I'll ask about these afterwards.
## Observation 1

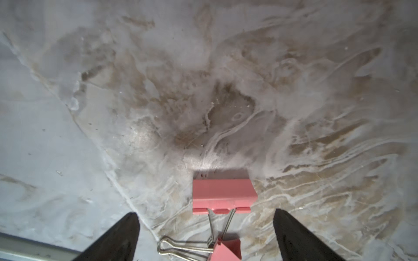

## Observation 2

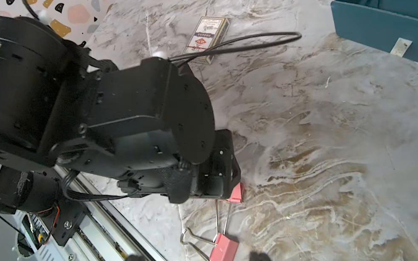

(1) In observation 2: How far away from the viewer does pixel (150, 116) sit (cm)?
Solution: about 15.2cm
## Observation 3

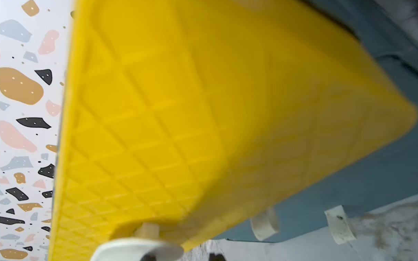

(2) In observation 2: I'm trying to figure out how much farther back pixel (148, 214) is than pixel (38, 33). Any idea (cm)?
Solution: about 27.3cm
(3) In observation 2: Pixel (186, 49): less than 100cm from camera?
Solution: yes
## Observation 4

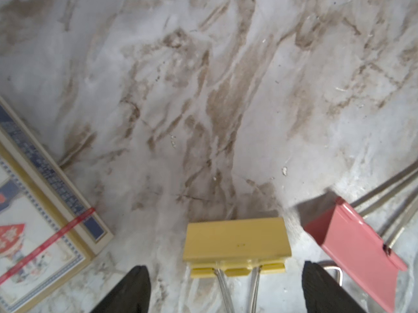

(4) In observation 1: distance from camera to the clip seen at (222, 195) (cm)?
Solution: about 11.7cm
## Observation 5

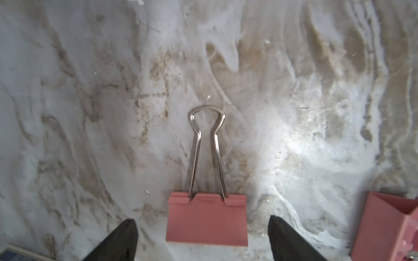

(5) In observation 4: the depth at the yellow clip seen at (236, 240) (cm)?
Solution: about 10.4cm
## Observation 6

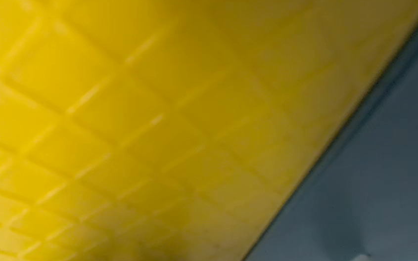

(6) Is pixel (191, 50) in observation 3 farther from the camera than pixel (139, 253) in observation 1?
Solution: no
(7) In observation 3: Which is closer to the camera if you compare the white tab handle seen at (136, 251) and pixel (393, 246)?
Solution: the white tab handle seen at (136, 251)
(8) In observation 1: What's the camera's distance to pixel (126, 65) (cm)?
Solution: about 9.4cm
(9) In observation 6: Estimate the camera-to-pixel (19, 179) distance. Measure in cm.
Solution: about 5.3cm
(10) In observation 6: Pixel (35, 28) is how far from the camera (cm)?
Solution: about 3.8cm
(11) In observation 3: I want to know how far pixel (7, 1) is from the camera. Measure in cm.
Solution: about 26.0cm
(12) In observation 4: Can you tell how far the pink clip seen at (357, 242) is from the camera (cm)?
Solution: about 10.0cm
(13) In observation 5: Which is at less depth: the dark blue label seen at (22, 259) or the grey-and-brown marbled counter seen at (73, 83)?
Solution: the grey-and-brown marbled counter
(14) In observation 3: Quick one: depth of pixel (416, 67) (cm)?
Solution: about 7.9cm
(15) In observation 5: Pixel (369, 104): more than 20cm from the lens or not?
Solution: no
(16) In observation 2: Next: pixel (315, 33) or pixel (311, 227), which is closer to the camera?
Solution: pixel (311, 227)
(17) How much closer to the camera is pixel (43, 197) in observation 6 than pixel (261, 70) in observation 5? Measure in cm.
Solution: 3.4cm
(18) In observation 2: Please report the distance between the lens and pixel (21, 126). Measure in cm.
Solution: about 15.6cm
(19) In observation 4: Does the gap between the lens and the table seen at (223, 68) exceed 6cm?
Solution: yes
